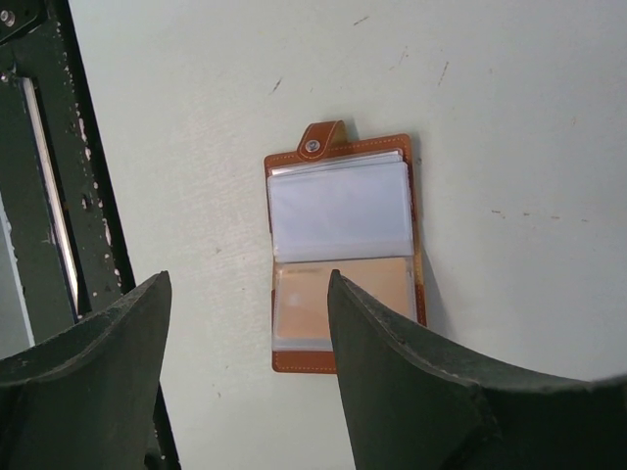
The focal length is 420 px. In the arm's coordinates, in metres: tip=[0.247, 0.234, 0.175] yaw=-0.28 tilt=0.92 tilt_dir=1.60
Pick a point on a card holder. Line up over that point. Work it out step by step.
Card holder: at (339, 181)
Where the gripper would land: (333, 253)
Error right in the image ~ 0.004 m
Error up in the image ~ 0.050 m
Image right, in the arm's axes = (cos(yaw), sin(yaw)) = (cos(-0.28), sin(-0.28)) = (0.961, -0.276)
Image up, in the arm's axes = (-sin(yaw), cos(yaw)) = (0.276, 0.961)
Move = error right * image right + error up * image up = 0.004 * (0.961, -0.276) + 0.050 * (0.276, 0.961) = (0.018, 0.047) m
Goal = tip + move = (0.247, 0.234) + (0.018, 0.047) = (0.265, 0.281) m
Length of the move = sqrt(0.018**2 + 0.047**2) = 0.050 m
Lined up to begin with (within 0.02 m)? 0.050 >= 0.02, so no
